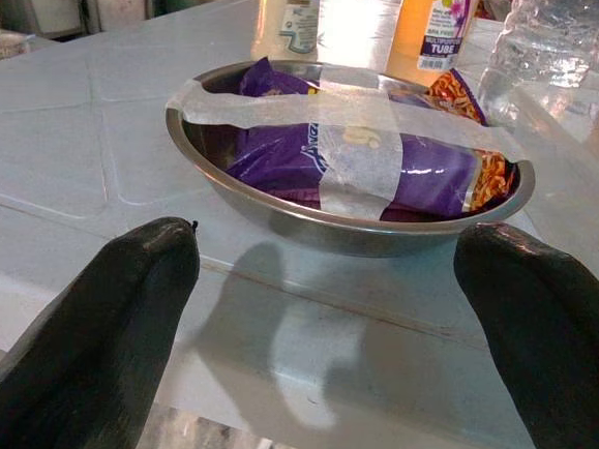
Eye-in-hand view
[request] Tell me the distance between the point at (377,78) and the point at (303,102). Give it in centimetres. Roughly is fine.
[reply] Roughly 8 centimetres.
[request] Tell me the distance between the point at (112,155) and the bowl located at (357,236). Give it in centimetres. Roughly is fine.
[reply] Roughly 13 centimetres.
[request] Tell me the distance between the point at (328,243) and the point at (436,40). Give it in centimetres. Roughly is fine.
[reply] Roughly 22 centimetres.
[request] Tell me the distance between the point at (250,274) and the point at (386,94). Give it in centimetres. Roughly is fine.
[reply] Roughly 12 centimetres.
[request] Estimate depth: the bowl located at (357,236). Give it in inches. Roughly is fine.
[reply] Maybe 5 inches.
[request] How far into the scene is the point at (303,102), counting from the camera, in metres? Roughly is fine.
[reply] It's about 0.19 metres away.
